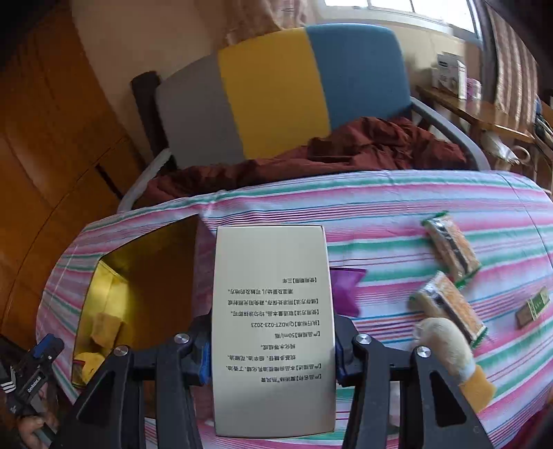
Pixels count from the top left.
### The spot located at (103,277) is how far from the camera? A rough figure will do.
about 333mm

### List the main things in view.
A gripper holding a printed carton, an open box with yellow items, a striped tablecloth, a purple item, several small packages, a chair with a dark red cloth on it, and curtains by a window.

### depth of the point at (268,402)
A rough figure will do.
about 63mm

### 200mm — is the maroon cloth located at (345,152) closer than that to the camera? Write 1 for yes and 0 for no.
0

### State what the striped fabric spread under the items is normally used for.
It is normally used to cover and protect a table.

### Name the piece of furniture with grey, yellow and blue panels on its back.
a chair

